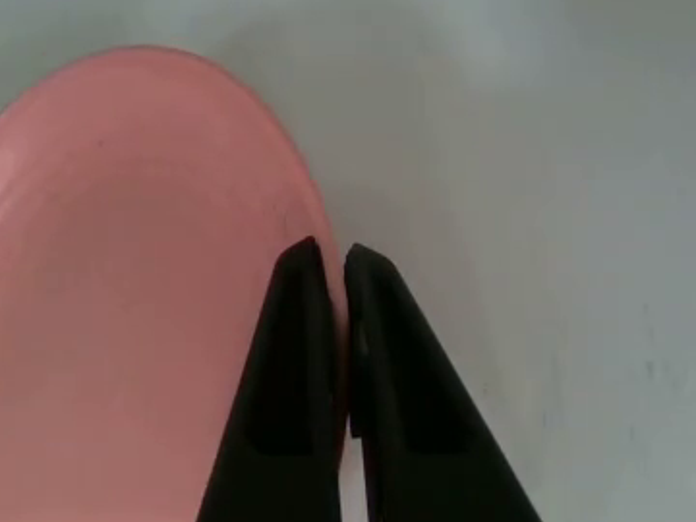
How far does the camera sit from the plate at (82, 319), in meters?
around 0.165 m

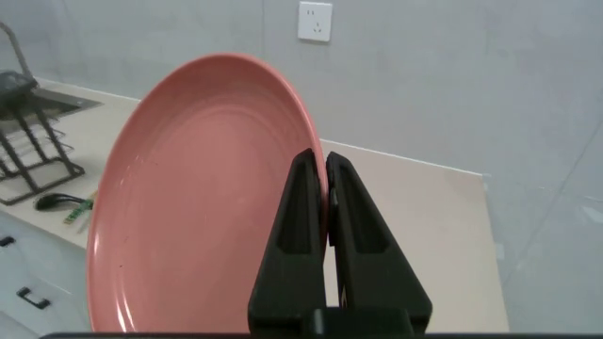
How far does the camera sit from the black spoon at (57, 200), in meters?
around 0.588 m

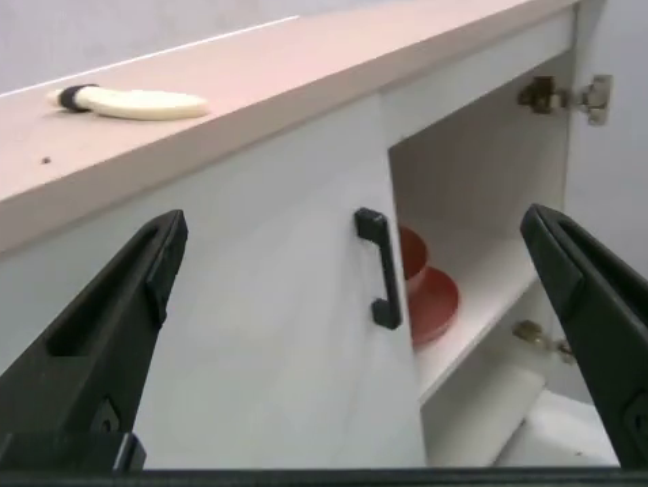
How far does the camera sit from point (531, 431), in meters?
around 0.850 m

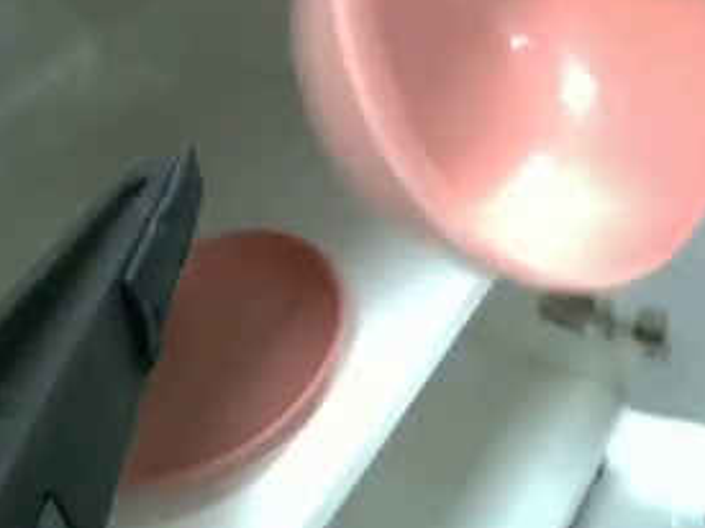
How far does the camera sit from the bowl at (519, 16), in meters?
around 0.301 m

